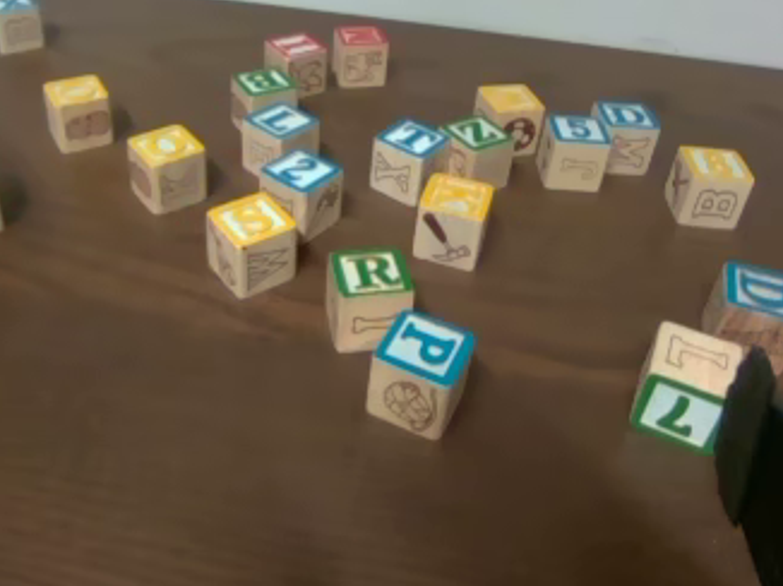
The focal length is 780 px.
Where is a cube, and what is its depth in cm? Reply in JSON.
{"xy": [421, 354], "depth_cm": 27.9}
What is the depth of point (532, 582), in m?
0.243
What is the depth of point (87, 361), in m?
0.308
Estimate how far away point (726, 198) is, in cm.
38.9
